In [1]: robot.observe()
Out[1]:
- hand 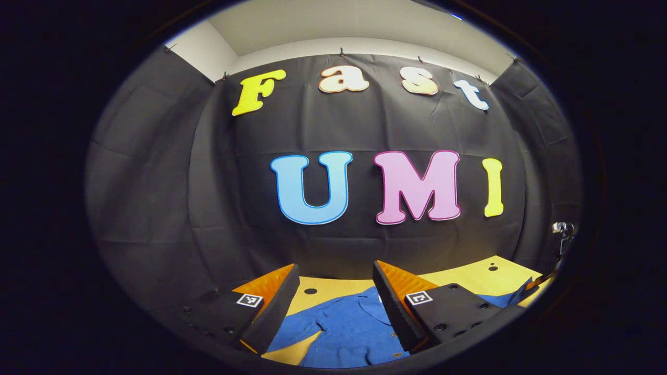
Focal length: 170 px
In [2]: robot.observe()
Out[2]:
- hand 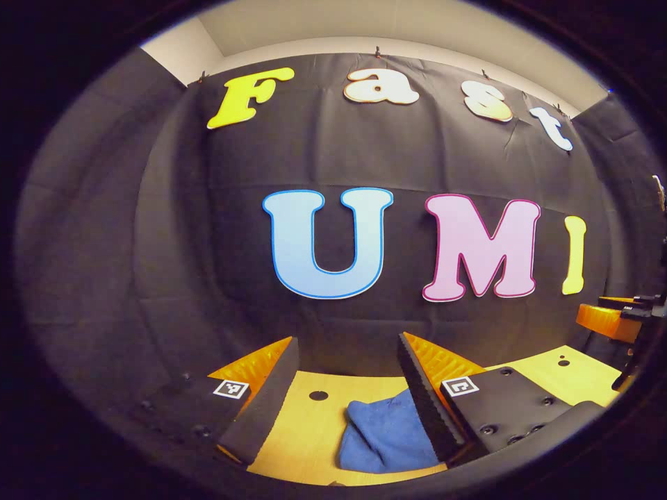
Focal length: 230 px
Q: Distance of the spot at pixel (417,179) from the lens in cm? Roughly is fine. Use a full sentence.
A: The distance from the camera to the spot at pixel (417,179) is 52 cm.
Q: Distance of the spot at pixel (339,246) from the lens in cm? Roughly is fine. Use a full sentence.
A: The distance between the lens and the spot at pixel (339,246) is 57 cm.
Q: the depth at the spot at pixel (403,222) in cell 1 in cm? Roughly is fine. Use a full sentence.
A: From where the picture was taken, the spot at pixel (403,222) in cell 1 is about 60 cm away.
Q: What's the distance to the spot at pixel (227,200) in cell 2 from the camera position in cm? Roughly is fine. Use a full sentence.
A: The depth of the spot at pixel (227,200) in cell 2 is 60 cm.
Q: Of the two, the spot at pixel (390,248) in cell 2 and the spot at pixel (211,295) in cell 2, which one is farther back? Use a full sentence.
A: Of the pair the spot at pixel (390,248) in cell 2 and the spot at pixel (211,295) in cell 2, the one farther out is the spot at pixel (211,295) in cell 2.
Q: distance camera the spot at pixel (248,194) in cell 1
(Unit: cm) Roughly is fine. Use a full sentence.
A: Seen from the camera, the spot at pixel (248,194) in cell 1 lies at a depth of 70 cm.
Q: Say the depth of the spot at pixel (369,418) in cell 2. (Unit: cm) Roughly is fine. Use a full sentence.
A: Looking through the camera, the spot at pixel (369,418) in cell 2 is about 35 cm away.
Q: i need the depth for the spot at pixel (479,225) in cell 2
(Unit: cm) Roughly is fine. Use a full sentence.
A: The depth of the spot at pixel (479,225) in cell 2 is 47 cm.
